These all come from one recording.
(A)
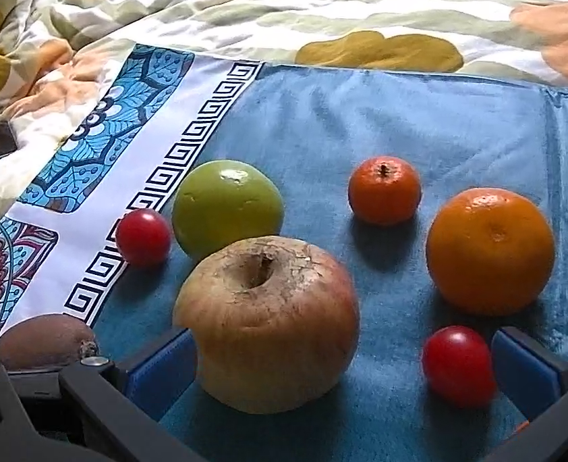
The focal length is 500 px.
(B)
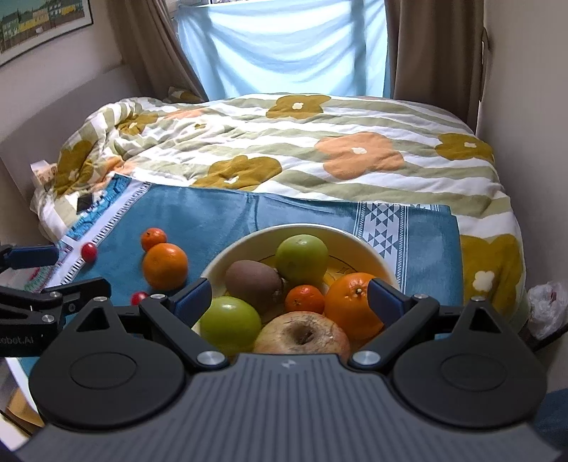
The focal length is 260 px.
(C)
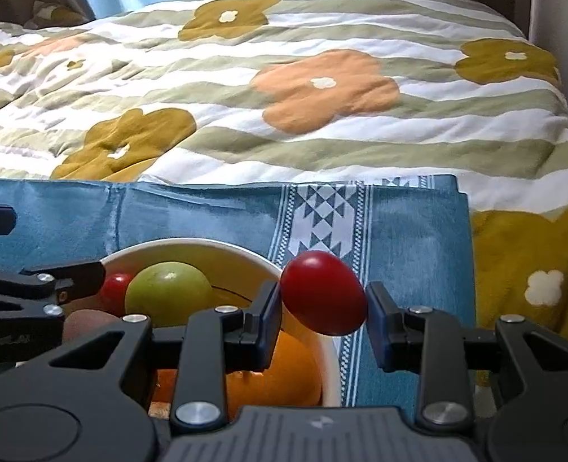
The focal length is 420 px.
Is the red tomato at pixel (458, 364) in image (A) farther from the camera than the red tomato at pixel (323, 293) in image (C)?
Yes
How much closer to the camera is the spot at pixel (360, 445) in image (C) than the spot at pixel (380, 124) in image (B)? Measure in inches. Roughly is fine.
34
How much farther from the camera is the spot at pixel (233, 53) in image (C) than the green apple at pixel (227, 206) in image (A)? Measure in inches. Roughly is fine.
26
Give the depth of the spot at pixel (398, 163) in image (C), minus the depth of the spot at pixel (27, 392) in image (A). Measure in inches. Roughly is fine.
21
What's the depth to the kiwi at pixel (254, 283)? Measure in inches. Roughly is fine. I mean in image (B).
10
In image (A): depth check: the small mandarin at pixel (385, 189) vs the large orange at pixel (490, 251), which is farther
small mandarin
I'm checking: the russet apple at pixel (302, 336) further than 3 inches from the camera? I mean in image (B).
Yes
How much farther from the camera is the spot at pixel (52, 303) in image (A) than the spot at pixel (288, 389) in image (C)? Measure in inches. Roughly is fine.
3
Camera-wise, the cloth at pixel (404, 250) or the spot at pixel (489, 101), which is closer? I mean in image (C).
cloth at pixel (404, 250)
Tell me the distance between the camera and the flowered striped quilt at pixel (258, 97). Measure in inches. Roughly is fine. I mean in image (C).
30
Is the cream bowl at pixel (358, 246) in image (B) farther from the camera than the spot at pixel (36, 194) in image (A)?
No
